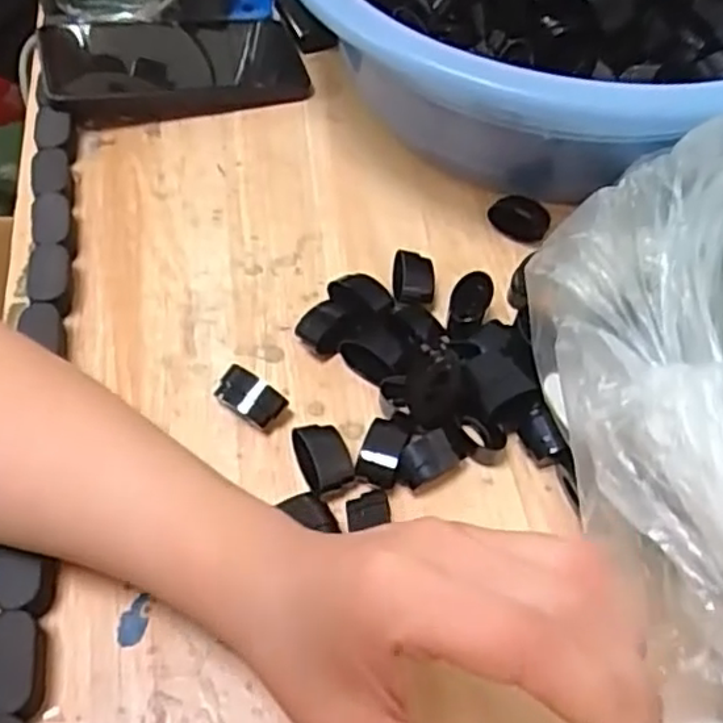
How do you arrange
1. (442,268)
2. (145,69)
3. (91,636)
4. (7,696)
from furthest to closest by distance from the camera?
(145,69) → (442,268) → (91,636) → (7,696)

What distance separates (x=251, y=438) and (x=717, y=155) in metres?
0.233

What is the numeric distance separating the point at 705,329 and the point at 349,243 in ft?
0.763

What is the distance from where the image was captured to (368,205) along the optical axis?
45.7cm

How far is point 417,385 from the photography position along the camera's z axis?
0.356 metres

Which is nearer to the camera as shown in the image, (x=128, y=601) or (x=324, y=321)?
(x=128, y=601)

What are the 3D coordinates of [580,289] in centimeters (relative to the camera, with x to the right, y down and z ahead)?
(8.0, -2.6, 27.8)

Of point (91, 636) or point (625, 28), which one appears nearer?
point (91, 636)

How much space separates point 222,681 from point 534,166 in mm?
311

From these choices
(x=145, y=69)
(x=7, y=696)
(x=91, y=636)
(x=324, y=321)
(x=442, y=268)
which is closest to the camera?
(x=7, y=696)

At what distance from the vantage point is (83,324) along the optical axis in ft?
1.286

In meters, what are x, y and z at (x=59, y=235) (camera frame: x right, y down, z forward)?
(-0.156, -0.065, 0.400)

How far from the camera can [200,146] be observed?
47.6 centimetres

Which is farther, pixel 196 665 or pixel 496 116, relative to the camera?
pixel 496 116

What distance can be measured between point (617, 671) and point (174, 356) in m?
0.269

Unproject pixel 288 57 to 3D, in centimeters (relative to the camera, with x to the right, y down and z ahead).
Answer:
(-5.1, -21.3, 53.6)

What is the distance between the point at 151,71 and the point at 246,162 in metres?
0.127

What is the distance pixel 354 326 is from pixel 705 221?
6.76 inches

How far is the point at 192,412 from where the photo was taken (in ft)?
1.211

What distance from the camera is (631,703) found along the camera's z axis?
0.176 metres

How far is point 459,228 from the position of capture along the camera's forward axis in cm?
44.7

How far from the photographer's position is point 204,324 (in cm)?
39.8

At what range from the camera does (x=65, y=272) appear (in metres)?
0.395
